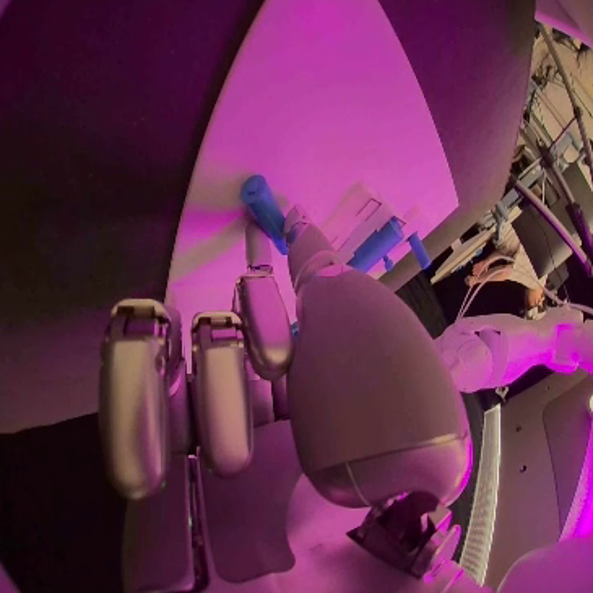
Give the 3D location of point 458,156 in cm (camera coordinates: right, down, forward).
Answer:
(17.9, -12.4, 18.1)

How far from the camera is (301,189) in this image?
5.07 inches

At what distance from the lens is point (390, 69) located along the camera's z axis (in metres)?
0.08

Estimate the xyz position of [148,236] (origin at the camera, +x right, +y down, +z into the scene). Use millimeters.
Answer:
(-80, -25, 102)

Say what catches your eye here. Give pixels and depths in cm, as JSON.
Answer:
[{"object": "peg", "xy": [264, 208], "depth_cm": 10.8}]

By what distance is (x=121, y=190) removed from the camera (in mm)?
75

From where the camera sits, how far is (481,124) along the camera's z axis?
149mm

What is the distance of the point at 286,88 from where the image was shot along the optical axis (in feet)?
0.25

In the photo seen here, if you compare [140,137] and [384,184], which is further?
[384,184]

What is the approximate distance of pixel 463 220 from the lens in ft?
1.40

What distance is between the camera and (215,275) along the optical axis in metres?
0.15

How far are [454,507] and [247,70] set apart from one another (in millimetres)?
2360

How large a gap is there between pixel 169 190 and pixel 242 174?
0.04 meters

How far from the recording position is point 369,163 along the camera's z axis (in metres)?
0.14

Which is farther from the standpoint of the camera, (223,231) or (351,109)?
(223,231)

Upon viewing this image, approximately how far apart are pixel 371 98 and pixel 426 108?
5.5 centimetres

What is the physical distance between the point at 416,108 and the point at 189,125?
0.442 feet

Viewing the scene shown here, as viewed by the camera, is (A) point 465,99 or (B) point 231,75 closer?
(B) point 231,75
